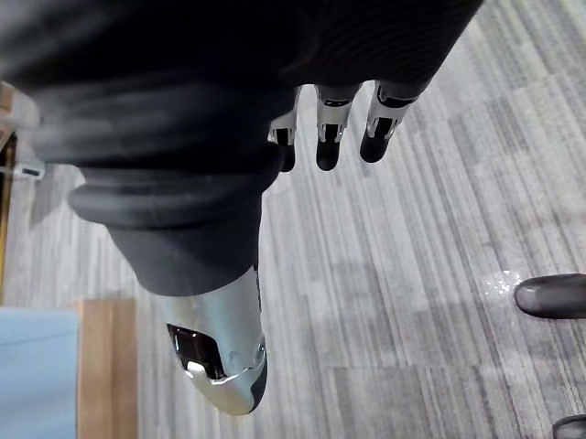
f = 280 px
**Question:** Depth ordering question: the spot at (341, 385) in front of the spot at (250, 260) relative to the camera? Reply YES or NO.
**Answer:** NO.

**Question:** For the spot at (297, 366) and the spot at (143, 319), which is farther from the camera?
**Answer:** The spot at (143, 319).

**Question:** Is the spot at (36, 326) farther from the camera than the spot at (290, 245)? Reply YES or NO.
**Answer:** YES.

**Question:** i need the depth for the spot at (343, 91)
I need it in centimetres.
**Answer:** 12 cm.

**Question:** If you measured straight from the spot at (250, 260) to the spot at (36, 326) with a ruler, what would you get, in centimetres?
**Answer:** 120 cm.

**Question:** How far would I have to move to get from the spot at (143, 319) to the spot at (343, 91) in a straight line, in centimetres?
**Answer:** 127 cm.

